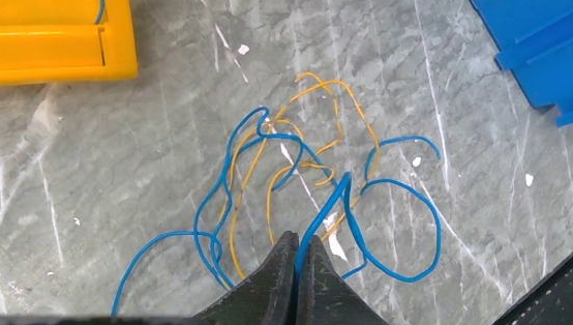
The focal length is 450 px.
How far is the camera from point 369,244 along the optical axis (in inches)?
11.64

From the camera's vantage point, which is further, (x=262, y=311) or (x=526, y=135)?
(x=526, y=135)

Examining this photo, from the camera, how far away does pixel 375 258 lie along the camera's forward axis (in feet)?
0.97

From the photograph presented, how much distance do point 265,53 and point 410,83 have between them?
0.361 feet

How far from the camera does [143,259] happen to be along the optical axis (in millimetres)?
255

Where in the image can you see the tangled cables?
(270,130)

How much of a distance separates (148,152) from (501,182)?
25.9 cm

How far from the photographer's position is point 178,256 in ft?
0.85

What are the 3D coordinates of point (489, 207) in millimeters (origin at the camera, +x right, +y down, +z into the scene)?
(156, 34, 330)

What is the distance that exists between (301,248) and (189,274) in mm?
155

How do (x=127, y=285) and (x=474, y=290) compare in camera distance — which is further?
(x=474, y=290)

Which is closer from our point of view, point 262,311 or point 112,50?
point 262,311

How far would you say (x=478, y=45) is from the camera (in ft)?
1.16

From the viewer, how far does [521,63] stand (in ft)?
1.10

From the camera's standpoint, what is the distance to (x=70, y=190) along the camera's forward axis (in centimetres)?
25.1

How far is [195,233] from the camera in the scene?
0.871 feet

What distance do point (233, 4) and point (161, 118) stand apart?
0.294 ft

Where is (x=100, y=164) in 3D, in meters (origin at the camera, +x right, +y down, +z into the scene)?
(-0.103, 0.001, 0.258)
